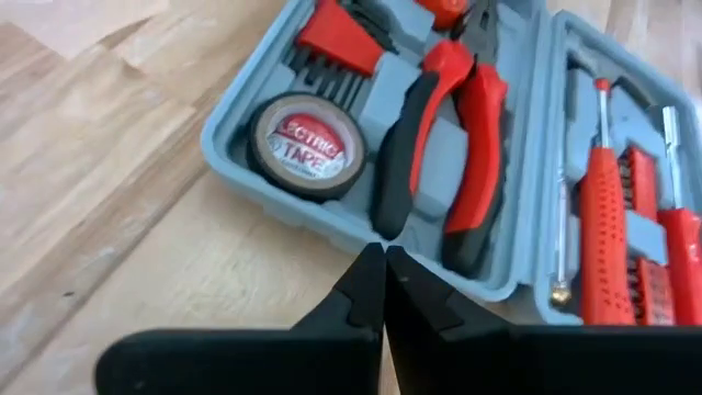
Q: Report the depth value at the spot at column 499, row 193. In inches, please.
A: 6.2 in
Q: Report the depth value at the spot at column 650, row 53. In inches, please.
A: 12.2 in
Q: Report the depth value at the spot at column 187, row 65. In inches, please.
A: 5.8 in
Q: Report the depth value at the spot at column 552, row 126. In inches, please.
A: 7.1 in
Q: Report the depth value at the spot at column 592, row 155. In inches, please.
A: 7.5 in
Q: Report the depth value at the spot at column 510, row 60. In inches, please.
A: 7.8 in
